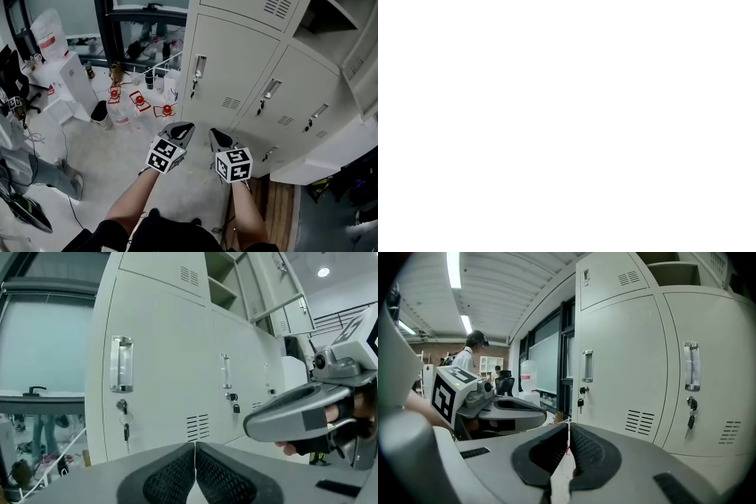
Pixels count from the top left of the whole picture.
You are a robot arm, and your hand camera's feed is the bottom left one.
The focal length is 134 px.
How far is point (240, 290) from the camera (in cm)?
61.5
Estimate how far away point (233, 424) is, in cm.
40.6
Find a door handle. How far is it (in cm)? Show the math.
Location: (120, 362)
Edges: (109, 364), (132, 364)
Apparent span = 132 - 109 = 23 px
Real span: about 4.3 cm
Depth = focal length * real span / apparent span = 134 * 4.3 / 23 = 25.1 cm
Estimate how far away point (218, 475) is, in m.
0.073
